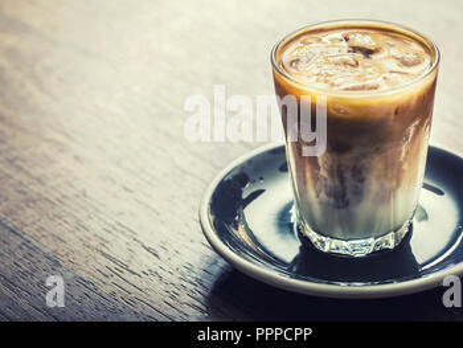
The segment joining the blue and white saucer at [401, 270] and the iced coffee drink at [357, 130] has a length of 64mm.
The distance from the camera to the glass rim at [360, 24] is 519mm.
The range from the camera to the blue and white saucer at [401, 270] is 469mm.
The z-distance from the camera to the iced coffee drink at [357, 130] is 463mm.
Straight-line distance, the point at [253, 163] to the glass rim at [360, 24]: 88mm.
